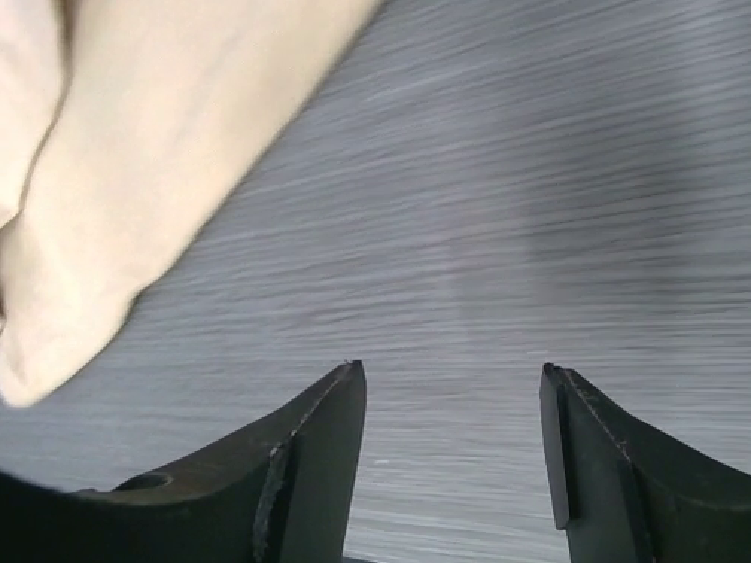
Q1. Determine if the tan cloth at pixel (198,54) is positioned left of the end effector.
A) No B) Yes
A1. B

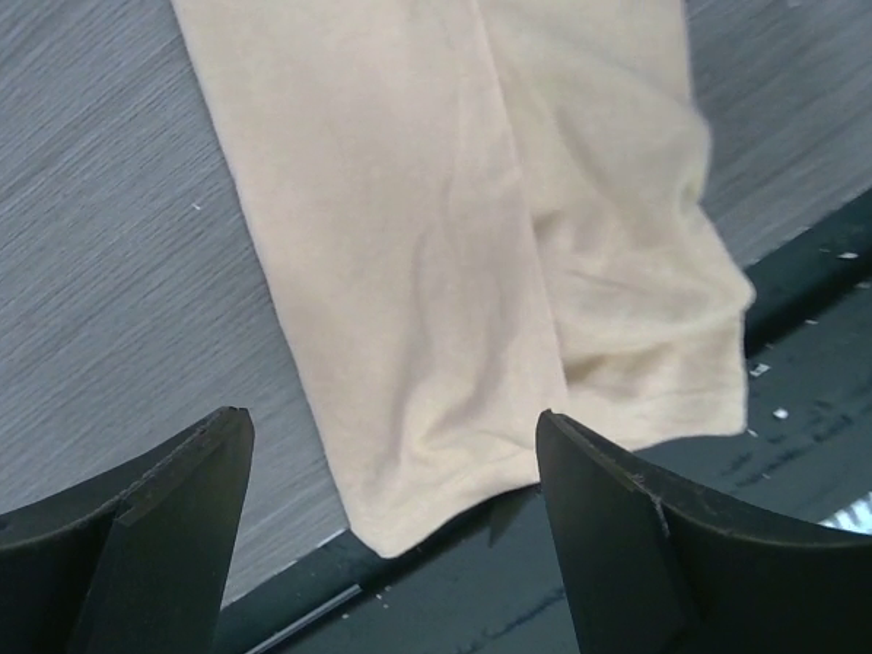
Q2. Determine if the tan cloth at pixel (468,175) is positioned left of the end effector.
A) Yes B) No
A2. B

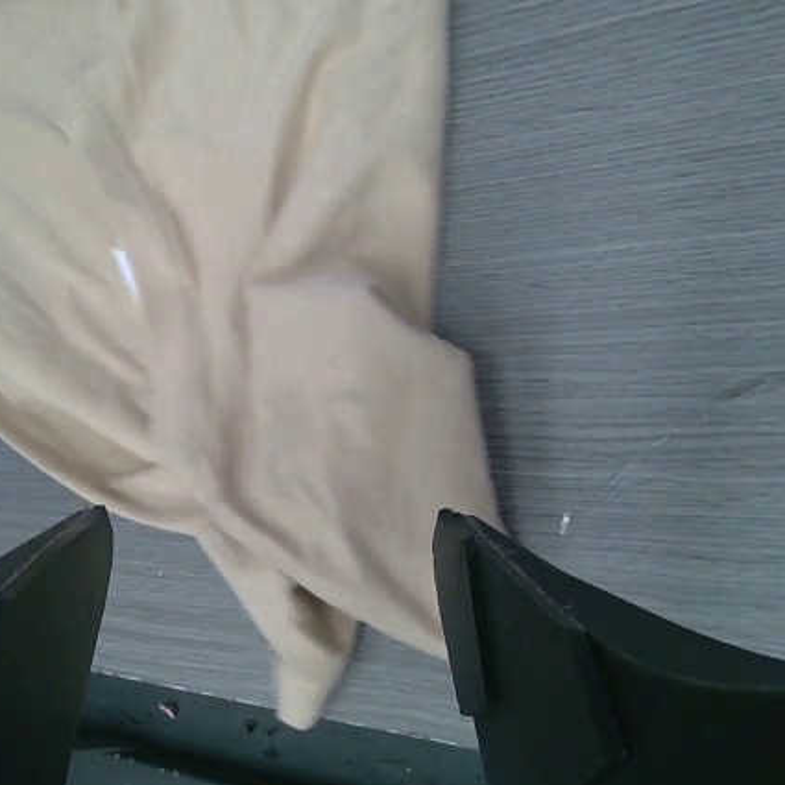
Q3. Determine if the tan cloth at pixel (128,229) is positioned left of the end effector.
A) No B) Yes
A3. B

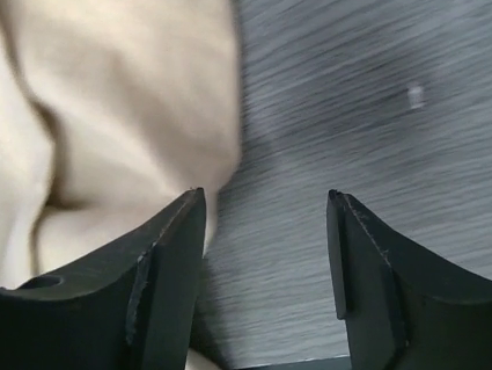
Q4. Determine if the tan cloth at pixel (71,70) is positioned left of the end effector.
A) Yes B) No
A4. A

